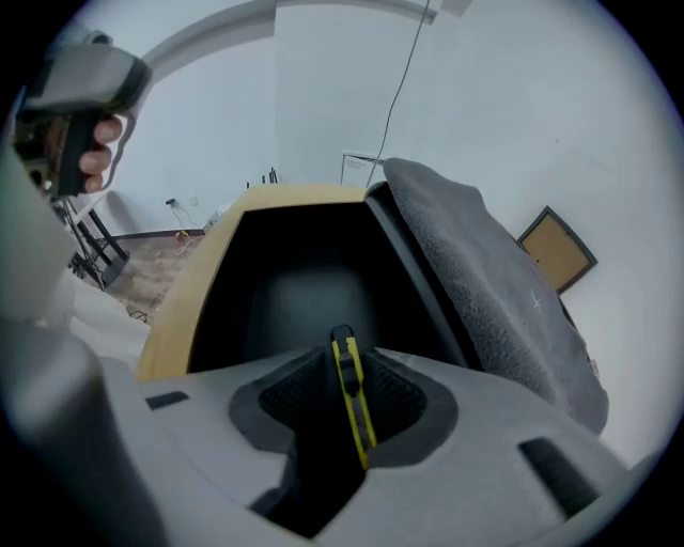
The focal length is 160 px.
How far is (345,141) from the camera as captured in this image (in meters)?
0.668

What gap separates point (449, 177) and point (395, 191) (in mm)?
609

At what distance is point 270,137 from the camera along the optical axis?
26.91 inches

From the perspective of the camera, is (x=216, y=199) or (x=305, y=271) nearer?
(x=305, y=271)

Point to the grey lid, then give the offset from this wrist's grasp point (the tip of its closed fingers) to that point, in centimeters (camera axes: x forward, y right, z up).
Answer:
(481,272), offset (-4.0, 7.7, 5.2)

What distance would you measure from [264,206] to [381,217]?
208mm

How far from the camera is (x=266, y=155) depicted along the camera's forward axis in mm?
760

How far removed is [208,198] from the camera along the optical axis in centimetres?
93.9

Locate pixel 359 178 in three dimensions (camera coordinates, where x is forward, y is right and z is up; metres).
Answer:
(0.765, 0.085, 0.471)

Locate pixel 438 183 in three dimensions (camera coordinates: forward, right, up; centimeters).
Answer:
(12.1, 8.5, 7.7)

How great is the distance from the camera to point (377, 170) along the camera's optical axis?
68.9 cm

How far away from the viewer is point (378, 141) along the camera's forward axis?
2.154ft

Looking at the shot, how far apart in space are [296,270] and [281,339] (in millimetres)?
68

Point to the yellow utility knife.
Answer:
(353, 405)

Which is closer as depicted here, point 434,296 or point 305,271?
point 434,296

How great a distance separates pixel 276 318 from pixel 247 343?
0.031 metres

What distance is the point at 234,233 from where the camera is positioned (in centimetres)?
11.0

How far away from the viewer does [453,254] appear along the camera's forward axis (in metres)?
0.075

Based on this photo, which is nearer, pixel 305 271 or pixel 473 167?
pixel 305 271
